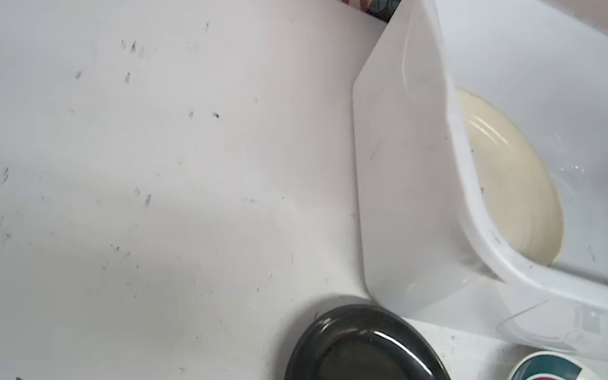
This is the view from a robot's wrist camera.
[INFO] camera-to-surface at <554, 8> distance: 438 mm
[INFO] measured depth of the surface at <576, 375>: 395 mm
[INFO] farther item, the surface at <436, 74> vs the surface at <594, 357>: The surface at <594, 357>
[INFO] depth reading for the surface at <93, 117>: 313 mm
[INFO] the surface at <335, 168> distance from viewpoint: 406 mm
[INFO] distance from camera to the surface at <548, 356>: 382 mm
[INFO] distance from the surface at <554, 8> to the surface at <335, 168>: 262 mm
